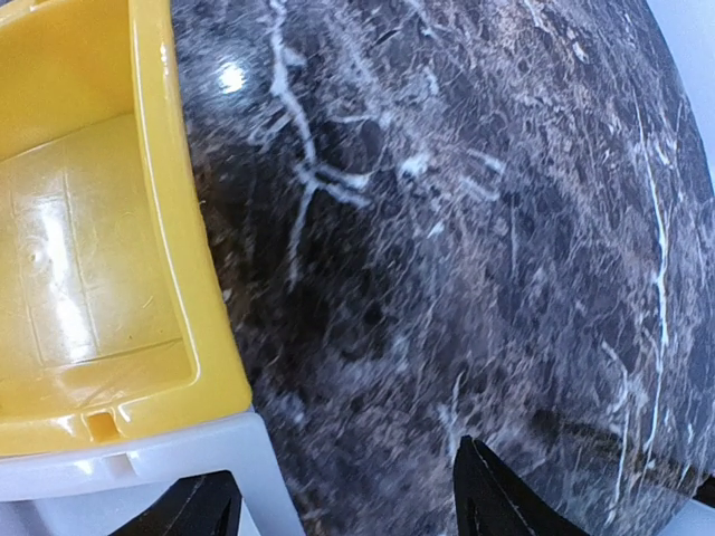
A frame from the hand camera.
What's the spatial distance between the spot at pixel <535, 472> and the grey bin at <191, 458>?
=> Straight line: 20 cm.
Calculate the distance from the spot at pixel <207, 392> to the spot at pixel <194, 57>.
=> roughly 15 cm
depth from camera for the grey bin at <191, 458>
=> 7 cm, roughly.
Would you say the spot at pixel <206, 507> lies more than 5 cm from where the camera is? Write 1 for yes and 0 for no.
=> 1
